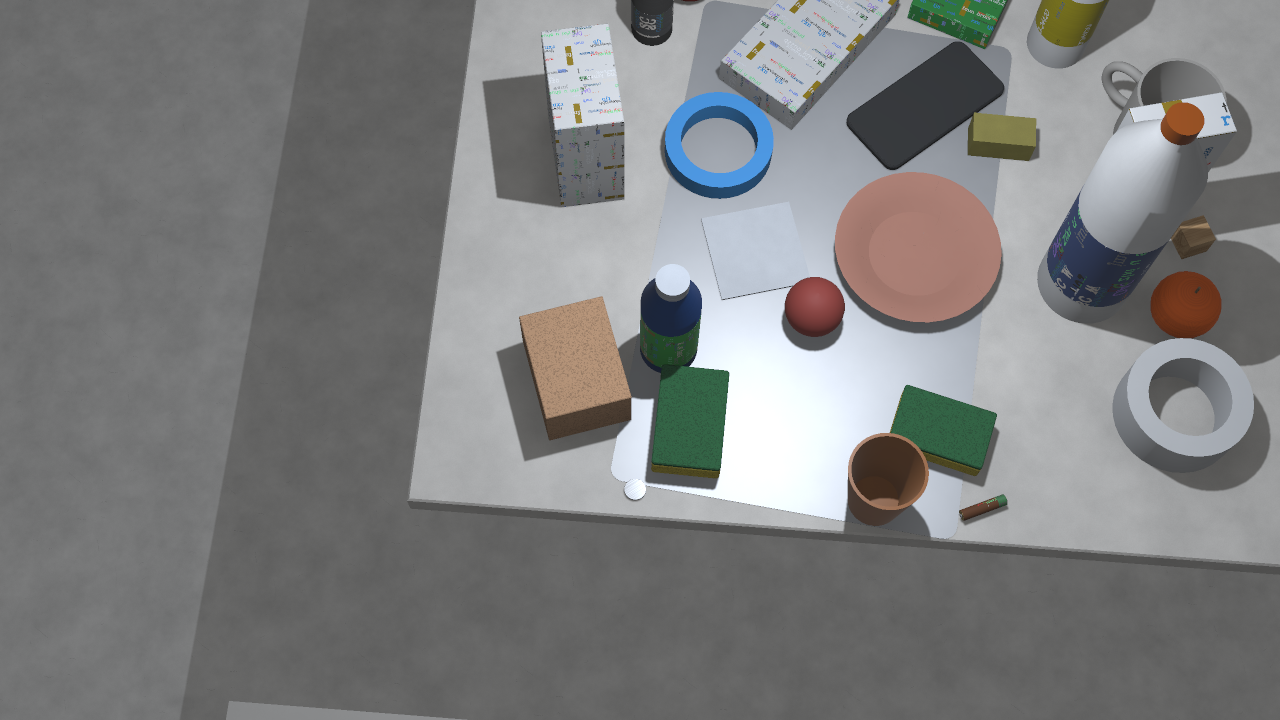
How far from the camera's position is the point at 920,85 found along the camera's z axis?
163.8 centimetres

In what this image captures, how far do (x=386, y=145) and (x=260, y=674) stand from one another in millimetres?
848

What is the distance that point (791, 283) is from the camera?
1.56 meters

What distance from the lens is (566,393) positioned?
4.774ft

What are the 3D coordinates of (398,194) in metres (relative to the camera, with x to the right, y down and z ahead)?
(-0.378, -0.259, 2.531)

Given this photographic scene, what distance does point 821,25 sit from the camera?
5.351ft

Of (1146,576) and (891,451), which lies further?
(1146,576)

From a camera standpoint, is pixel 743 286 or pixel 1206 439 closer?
pixel 1206 439

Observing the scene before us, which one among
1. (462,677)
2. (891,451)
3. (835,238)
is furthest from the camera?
(462,677)

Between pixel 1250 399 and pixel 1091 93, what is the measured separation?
366mm

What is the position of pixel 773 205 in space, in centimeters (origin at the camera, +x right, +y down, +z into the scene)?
(13.2, -15.2, 159.3)

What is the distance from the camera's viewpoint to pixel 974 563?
231.9cm

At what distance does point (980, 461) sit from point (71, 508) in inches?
56.38

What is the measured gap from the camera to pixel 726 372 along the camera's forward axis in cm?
149.8

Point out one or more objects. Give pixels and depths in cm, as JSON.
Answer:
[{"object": "sponge", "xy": [690, 421], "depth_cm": 148.0}, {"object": "tile", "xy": [755, 250], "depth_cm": 157.4}]

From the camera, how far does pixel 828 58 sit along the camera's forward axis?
5.304 ft

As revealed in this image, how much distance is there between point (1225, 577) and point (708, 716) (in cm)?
76.9

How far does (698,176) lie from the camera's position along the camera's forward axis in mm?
1579
